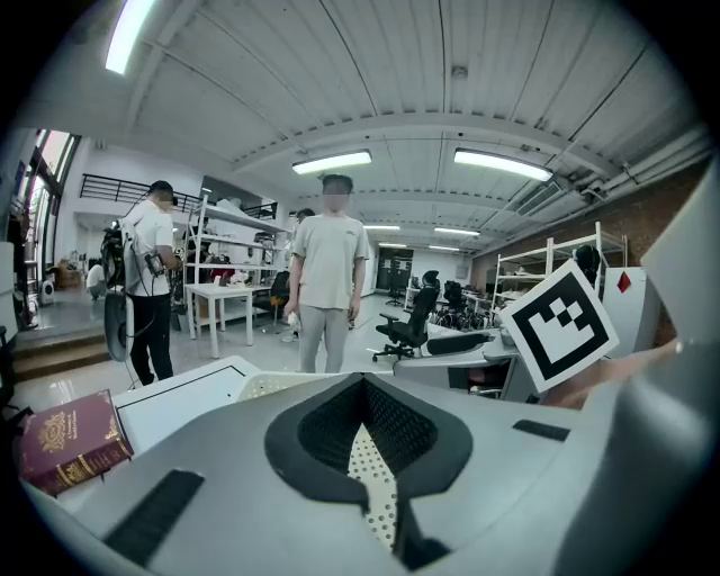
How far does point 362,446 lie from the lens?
226mm

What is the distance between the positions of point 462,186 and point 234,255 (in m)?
6.645

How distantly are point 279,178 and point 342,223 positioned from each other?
3.068 m

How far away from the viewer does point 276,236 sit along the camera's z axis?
3535mm

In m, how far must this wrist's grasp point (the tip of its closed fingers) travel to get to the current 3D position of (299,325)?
1.106

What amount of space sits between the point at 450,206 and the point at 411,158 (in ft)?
5.859

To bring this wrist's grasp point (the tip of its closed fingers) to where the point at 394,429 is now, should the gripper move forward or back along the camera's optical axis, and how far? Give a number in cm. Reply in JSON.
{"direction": "back", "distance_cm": 3.9}

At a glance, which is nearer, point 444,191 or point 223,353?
point 223,353

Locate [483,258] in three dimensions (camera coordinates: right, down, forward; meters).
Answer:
(3.817, -1.023, 4.571)

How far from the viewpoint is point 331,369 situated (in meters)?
1.220

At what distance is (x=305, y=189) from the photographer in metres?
3.474

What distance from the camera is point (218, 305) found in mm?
2162

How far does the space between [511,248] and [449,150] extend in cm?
363.1

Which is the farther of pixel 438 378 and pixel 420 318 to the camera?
pixel 420 318

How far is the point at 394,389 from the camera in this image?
0.263 feet

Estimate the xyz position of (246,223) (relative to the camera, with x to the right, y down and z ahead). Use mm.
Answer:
(-2087, -1255, 2692)

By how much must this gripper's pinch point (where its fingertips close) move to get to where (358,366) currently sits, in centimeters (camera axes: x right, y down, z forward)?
(-2.9, 84.9, 183.5)

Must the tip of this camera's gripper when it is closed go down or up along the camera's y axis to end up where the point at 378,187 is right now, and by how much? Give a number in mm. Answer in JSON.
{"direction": "up", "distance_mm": 2162}

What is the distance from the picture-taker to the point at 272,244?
314.8 centimetres

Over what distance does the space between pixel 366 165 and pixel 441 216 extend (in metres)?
2.567

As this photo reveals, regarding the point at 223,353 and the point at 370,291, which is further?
the point at 370,291

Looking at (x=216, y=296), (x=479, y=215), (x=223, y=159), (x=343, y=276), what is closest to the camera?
(x=343, y=276)

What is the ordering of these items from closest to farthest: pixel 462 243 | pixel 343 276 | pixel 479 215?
pixel 343 276, pixel 479 215, pixel 462 243

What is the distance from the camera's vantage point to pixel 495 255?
4323 millimetres

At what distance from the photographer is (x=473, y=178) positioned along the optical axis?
7.205ft

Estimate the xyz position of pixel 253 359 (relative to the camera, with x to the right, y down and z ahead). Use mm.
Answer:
(-1193, 769, 1660)

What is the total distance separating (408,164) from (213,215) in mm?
3186
